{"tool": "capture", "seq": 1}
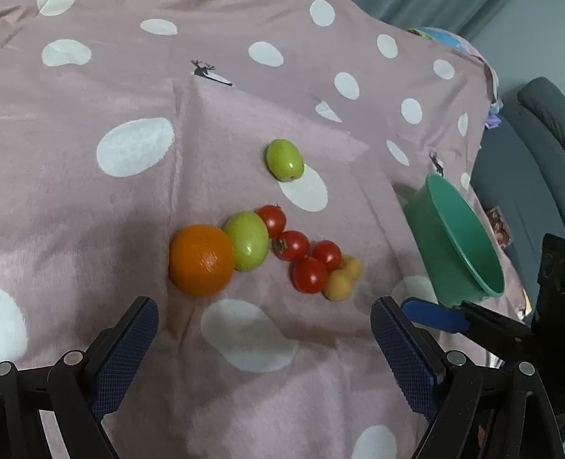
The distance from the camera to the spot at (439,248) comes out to 28.9 cm.
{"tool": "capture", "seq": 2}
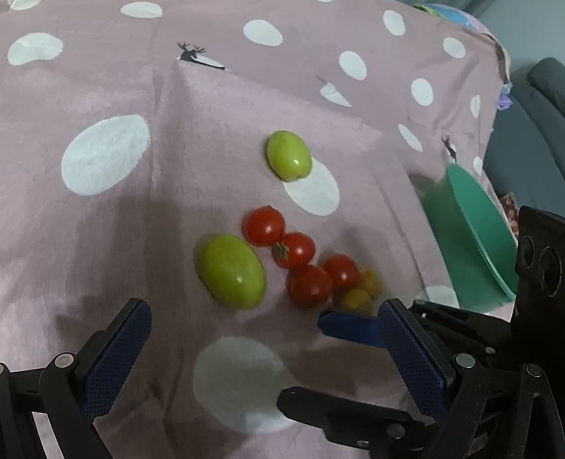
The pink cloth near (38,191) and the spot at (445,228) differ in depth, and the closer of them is the pink cloth near (38,191).
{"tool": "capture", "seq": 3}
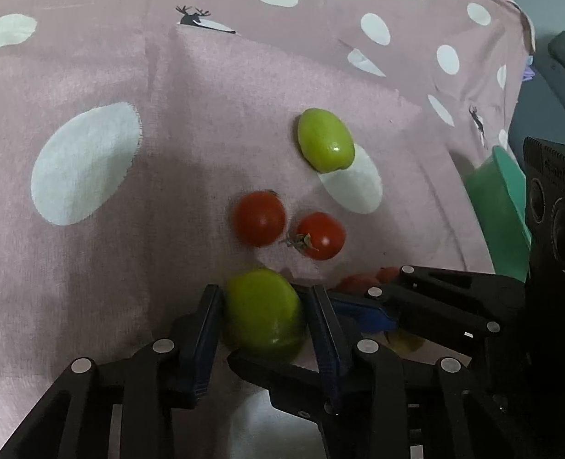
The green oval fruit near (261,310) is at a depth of 10.9 cm.
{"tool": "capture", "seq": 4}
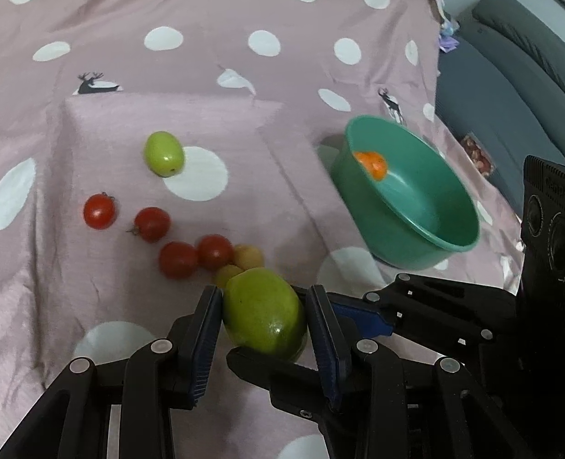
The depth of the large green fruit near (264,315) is 10.7 cm.
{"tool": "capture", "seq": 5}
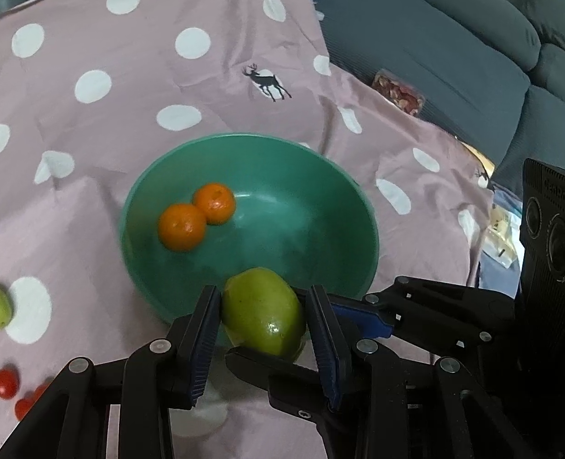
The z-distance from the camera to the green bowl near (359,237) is 24.6 cm.
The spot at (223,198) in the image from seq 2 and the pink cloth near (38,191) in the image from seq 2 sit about 13.6 cm from each other.
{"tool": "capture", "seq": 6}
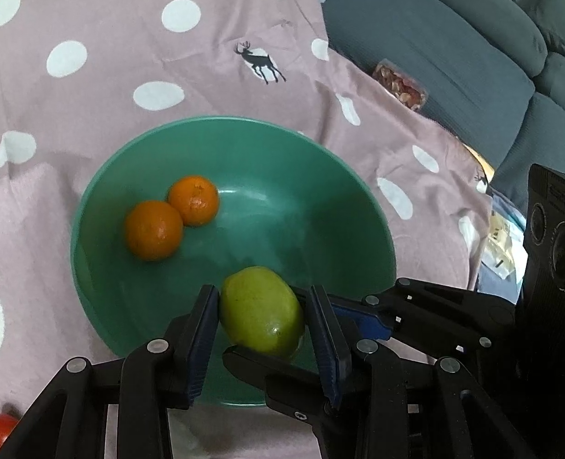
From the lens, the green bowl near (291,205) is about 26.2 cm away.
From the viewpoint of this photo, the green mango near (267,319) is 10.5 cm away.
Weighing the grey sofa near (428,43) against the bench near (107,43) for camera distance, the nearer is the bench.
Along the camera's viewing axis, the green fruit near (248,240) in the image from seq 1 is 19.8 cm out.
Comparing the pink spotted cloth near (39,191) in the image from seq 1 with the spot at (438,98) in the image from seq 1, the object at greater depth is the spot at (438,98) in the image from seq 1.
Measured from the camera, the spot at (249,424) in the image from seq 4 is 15.4 cm away.
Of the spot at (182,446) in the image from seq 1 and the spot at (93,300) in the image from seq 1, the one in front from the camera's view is the spot at (182,446) in the image from seq 1.
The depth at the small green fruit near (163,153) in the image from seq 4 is 23.3 cm.
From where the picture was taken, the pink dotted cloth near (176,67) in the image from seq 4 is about 35.5 cm away.
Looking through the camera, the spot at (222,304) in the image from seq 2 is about 16.8 cm away.
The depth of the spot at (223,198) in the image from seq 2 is 20.7 cm.
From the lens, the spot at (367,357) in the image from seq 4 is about 7.6 cm away.
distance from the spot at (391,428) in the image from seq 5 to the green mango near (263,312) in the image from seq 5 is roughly 6.8 cm
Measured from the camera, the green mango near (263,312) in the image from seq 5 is 10.7 cm away.
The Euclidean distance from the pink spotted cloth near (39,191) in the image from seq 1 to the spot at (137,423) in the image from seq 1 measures 16.8 cm.
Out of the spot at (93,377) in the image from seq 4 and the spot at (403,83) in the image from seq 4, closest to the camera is the spot at (93,377) in the image from seq 4.
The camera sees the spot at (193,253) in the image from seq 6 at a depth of 22.4 cm.
